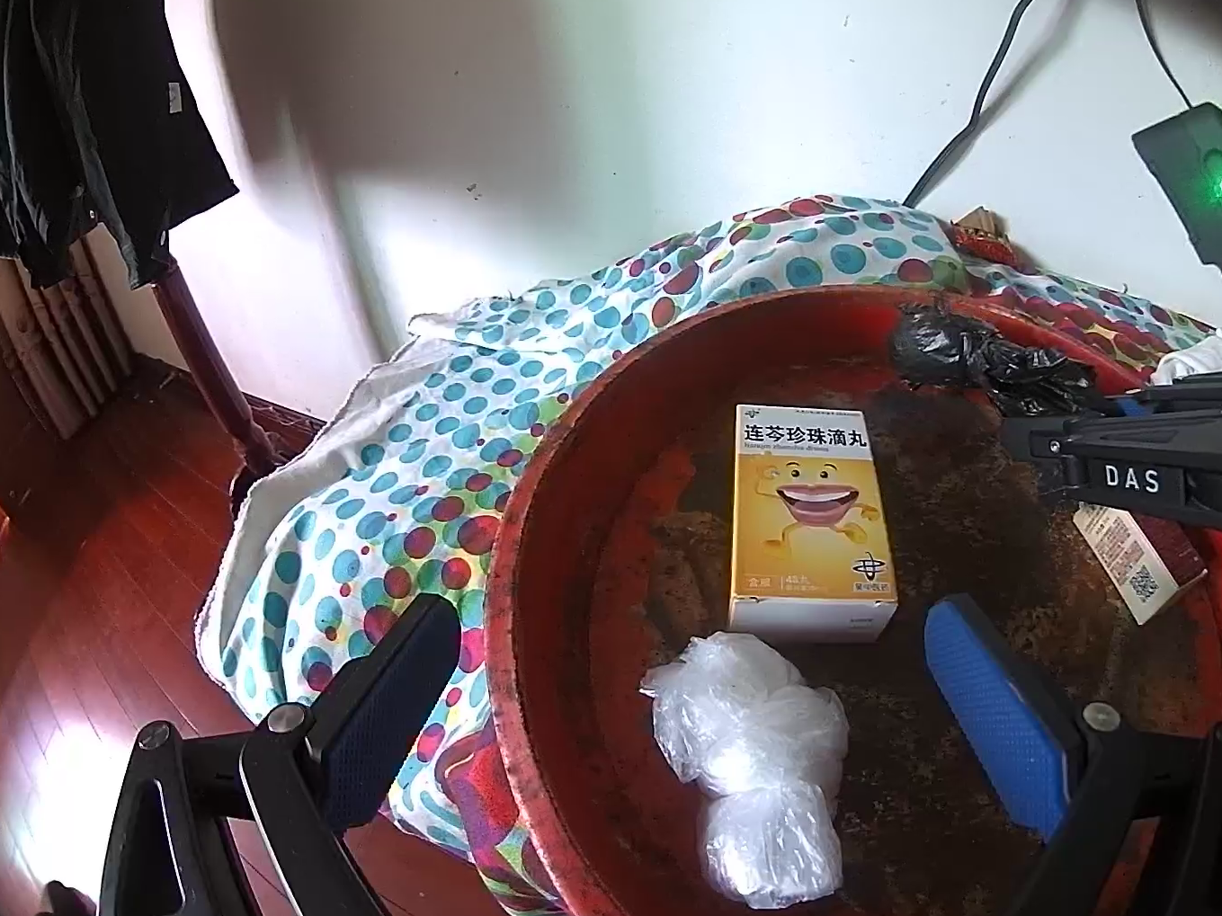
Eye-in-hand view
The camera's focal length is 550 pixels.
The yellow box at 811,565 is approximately 2.0in in width.
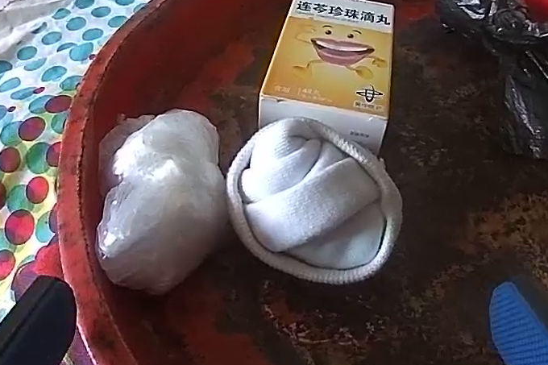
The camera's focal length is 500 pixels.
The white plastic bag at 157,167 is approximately 1.5in in width.
